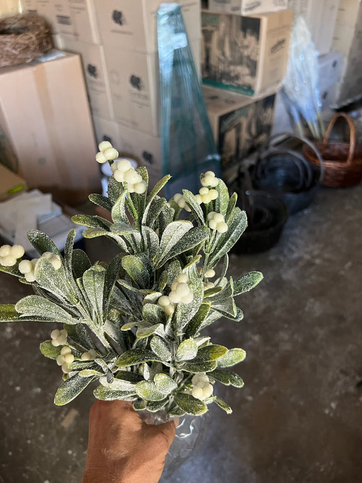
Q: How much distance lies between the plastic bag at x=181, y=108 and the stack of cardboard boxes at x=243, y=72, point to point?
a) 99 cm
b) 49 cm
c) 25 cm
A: b) 49 cm
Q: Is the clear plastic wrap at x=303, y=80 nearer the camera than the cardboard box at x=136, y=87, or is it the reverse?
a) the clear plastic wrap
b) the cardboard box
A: b) the cardboard box
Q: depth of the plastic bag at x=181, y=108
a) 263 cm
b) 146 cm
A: a) 263 cm
